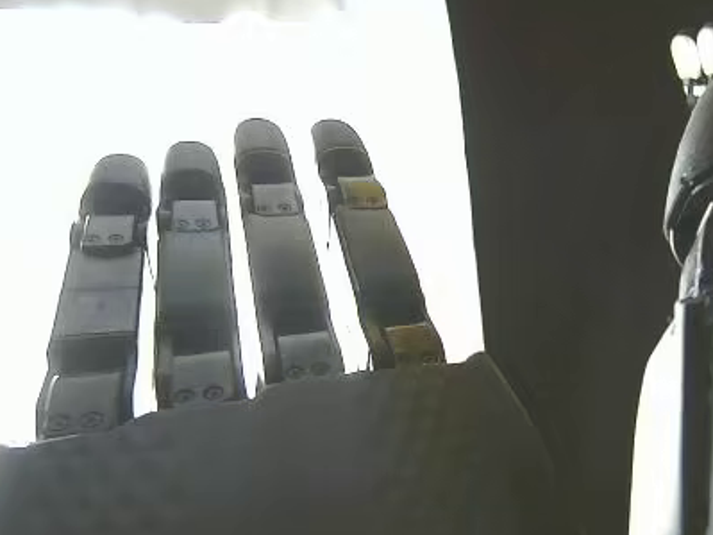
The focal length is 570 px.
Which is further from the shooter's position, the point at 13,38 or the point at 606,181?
the point at 606,181

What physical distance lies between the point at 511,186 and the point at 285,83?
317 millimetres

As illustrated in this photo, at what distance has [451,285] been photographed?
2.143 ft

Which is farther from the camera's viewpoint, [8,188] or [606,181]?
[606,181]

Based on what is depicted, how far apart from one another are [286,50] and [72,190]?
21.5 cm

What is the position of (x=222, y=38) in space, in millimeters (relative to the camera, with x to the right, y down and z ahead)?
(-104, -179, 490)

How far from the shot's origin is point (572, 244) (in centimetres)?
73.8

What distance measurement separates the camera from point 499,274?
2.346 ft

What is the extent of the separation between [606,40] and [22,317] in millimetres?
679

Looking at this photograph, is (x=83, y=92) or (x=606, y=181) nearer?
(x=83, y=92)

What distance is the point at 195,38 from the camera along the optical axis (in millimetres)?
477

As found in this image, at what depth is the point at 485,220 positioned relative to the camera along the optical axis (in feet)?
2.247

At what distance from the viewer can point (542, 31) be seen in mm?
719

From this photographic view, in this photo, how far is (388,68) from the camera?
22.95 inches

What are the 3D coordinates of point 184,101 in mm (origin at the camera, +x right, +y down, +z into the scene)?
(-131, -126, 477)

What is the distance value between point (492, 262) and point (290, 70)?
324 millimetres

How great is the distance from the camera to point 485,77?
664mm

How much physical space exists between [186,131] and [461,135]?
0.971ft

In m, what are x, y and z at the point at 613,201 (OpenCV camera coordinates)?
(0.328, -0.087, 0.712)

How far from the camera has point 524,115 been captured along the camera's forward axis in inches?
27.92

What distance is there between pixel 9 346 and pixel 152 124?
0.619 feet
